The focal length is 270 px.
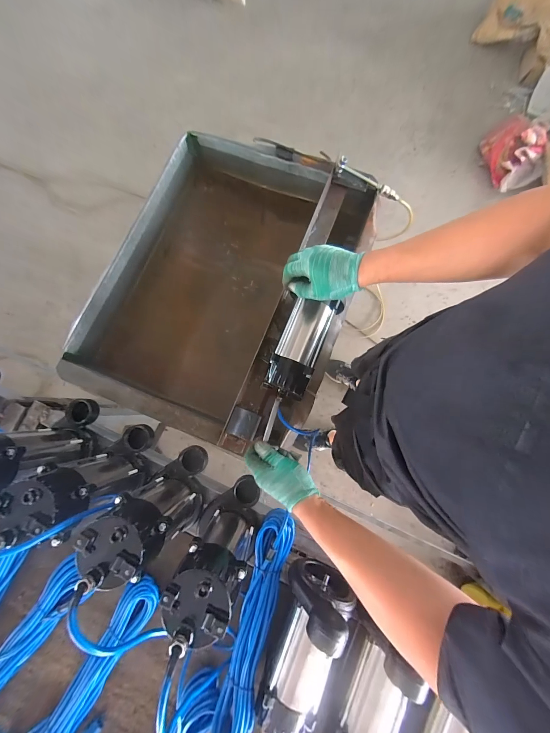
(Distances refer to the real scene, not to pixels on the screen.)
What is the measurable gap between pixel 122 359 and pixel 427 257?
73.9 centimetres

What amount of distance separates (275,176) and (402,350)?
26.67 inches

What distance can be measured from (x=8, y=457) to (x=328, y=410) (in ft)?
3.82

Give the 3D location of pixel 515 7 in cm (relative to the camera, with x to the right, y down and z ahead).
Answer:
(131.2, -196.1, 146.7)

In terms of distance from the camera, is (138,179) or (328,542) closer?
(328,542)

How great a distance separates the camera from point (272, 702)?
0.43 m

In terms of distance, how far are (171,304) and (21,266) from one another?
52.16 inches

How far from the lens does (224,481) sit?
1212 mm

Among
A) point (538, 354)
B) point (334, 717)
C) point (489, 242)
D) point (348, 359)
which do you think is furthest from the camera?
point (348, 359)

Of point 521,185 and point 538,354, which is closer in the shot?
point 538,354

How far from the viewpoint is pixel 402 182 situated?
1539mm

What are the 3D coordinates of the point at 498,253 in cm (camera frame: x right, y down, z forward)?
(28.6, -14.5, 34.3)

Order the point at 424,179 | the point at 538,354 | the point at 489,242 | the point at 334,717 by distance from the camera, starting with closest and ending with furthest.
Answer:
the point at 538,354 → the point at 489,242 → the point at 334,717 → the point at 424,179

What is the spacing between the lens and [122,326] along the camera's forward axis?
73.1cm

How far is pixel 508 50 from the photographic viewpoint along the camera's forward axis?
161.7cm

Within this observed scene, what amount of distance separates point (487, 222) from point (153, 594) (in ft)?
2.61

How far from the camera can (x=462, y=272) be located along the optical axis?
38.0cm

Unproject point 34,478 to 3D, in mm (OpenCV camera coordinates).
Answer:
(-319, 149, 356)

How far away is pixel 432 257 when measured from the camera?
1.223 ft

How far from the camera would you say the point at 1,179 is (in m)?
1.57

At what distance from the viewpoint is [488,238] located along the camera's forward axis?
0.34 m

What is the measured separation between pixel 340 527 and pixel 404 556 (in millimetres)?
87

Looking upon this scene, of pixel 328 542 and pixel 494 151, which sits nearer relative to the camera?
pixel 328 542
